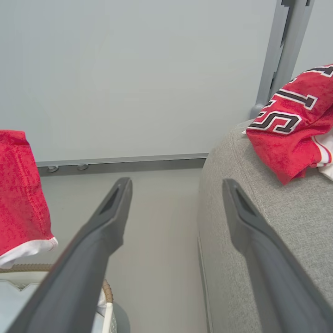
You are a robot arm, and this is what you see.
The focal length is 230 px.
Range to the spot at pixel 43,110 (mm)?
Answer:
610 mm
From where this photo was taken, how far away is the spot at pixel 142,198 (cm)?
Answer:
69.2 cm
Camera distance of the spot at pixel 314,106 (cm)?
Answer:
21.8 cm
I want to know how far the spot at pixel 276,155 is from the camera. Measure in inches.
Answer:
9.2 in
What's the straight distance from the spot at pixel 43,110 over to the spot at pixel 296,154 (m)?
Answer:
0.618 m
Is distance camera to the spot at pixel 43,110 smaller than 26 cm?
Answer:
Nope
